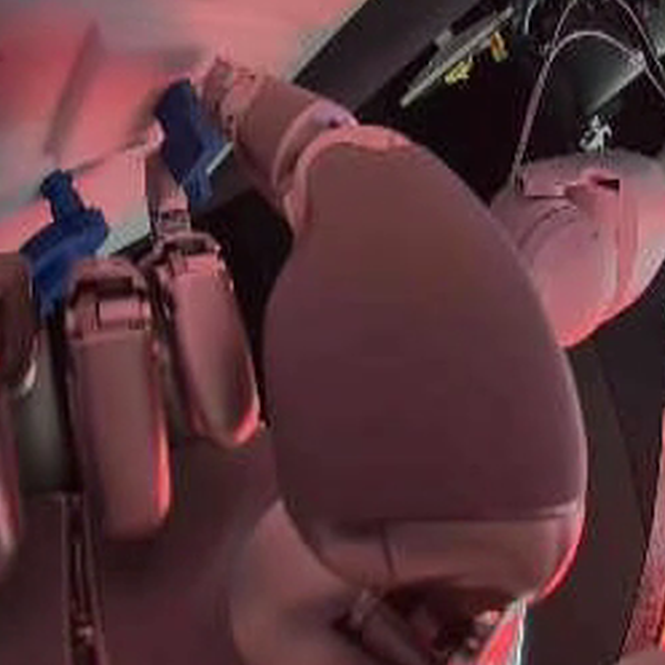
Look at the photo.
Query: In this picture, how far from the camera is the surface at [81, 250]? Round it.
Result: 15 cm
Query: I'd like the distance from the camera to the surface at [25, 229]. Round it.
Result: 12 cm
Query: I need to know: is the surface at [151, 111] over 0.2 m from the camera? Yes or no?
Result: no
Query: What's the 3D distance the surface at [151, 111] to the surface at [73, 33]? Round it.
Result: 5 cm
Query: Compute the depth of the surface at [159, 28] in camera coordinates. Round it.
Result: 8 cm
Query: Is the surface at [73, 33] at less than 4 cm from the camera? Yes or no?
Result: no
